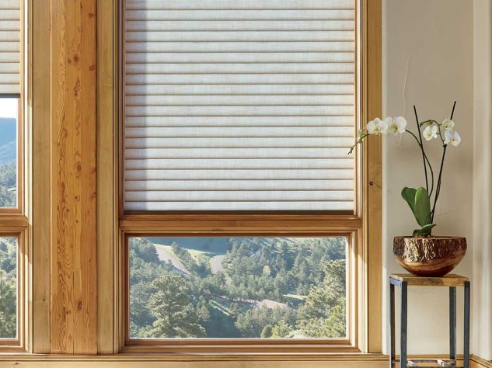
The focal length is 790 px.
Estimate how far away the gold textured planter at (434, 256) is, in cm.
338.1
